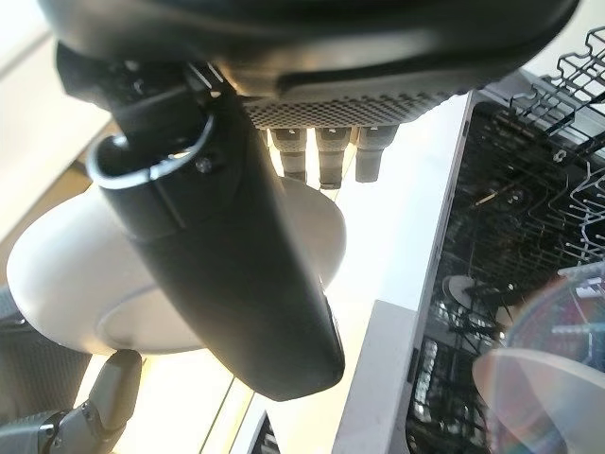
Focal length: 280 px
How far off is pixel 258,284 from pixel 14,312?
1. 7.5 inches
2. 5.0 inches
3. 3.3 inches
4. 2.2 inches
1. 7.5 inches
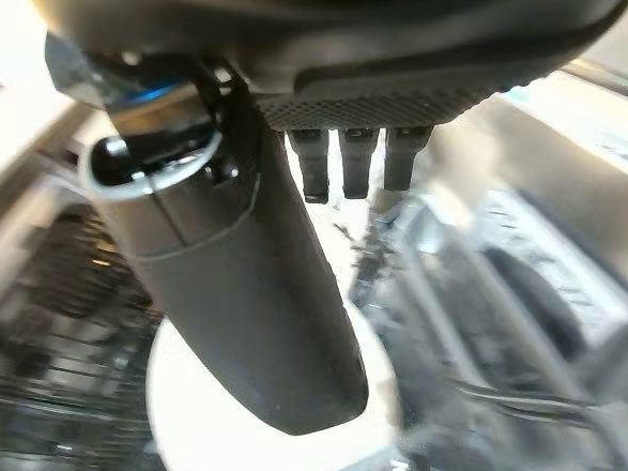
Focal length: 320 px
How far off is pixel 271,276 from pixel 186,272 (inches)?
0.6 inches.
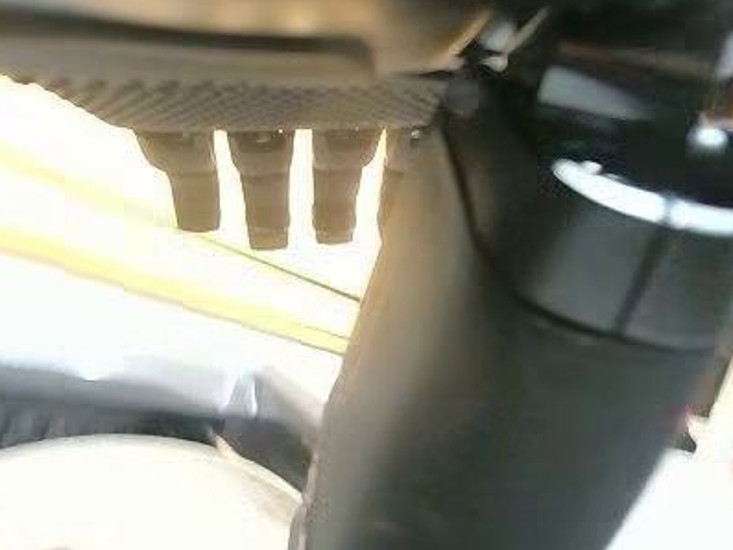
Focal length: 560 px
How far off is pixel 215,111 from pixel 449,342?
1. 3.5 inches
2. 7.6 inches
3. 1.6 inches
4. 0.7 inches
3. 1.6 inches
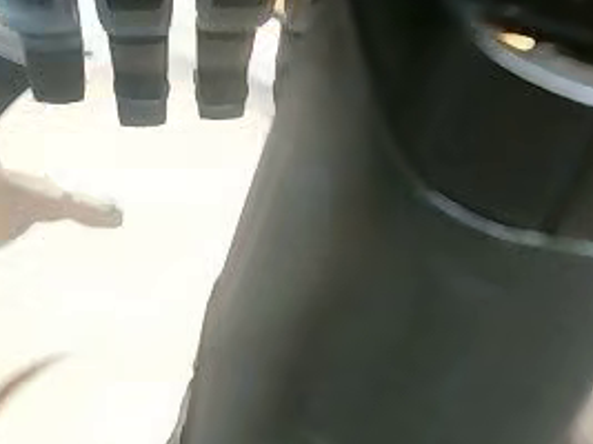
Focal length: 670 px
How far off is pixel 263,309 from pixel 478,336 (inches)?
0.8 inches.
